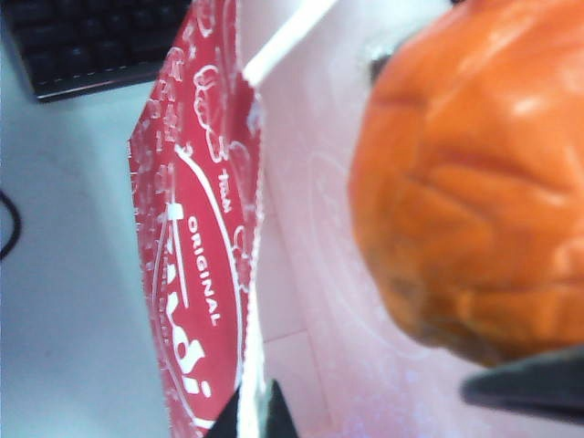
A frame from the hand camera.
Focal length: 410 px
Input: I want to know how far the point at (80, 416) is from the point at (12, 396). Use cm. Digits only.
Output: 4.6
Input: What's the depth of the point at (52, 126) in this frame, in cm? Digits only.
Output: 32.2
Input: Which would the camera see as farther away: the point at (142, 15) or the point at (7, 360)?
Output: point at (142, 15)
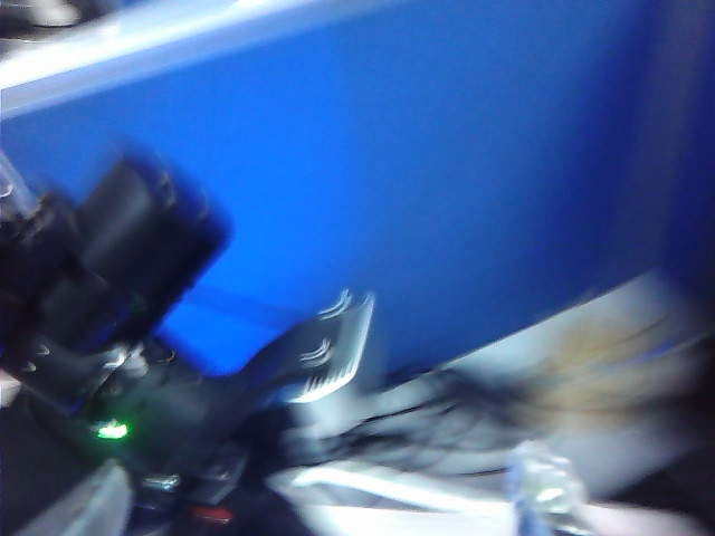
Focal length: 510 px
Input: I want to know how far the point at (378, 185) is from the point at (12, 377). Use cm. Digits only.
Output: 34.4
Input: What's the depth of the point at (363, 180) in this frame, in cm? Digits only.
Output: 48.8
Input: Which would the camera see as farther away: the point at (565, 137) or the point at (12, 377)?
Output: point at (565, 137)
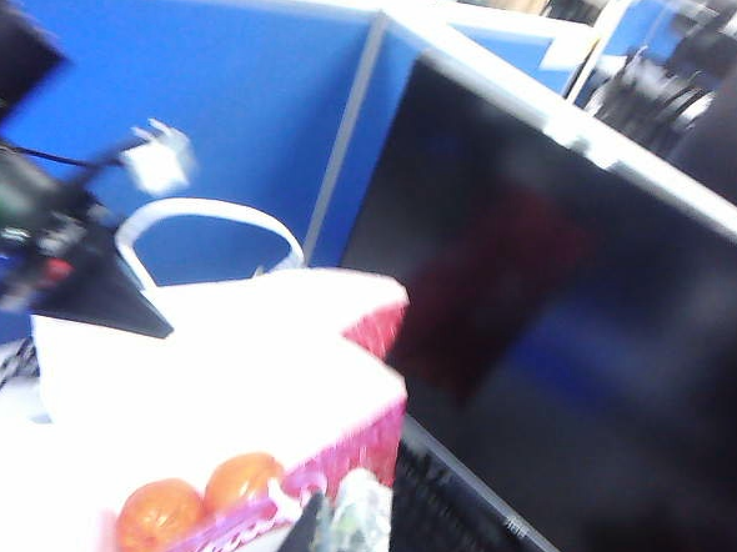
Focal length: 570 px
Input: I want to know how far the point at (440, 128) is from the point at (685, 370). Use cm. Digits only.
Output: 28.1
Input: What's the depth of the point at (440, 128) in this frame, in cm? Digits only.
Output: 50.1
Input: Which would the camera see as farther away: the point at (685, 370) or the point at (412, 409)?
Output: point at (412, 409)
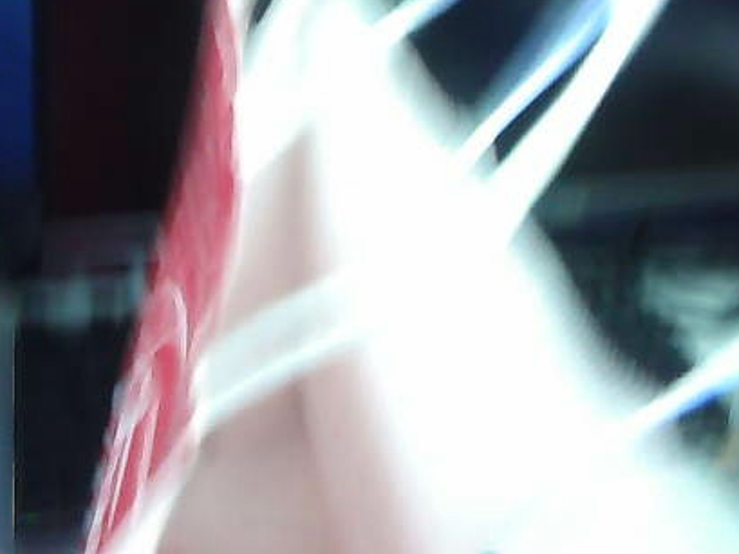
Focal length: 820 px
Input: I want to know how far the point at (575, 244) is from the point at (687, 123). Use cm. Digits only.
Output: 16.0
Input: What's the depth of the point at (580, 504) in this frame, in cm? Digits only.
Output: 50.4
Input: Which would the camera see as farther away: the point at (626, 193) or the point at (18, 406)?
Output: point at (626, 193)
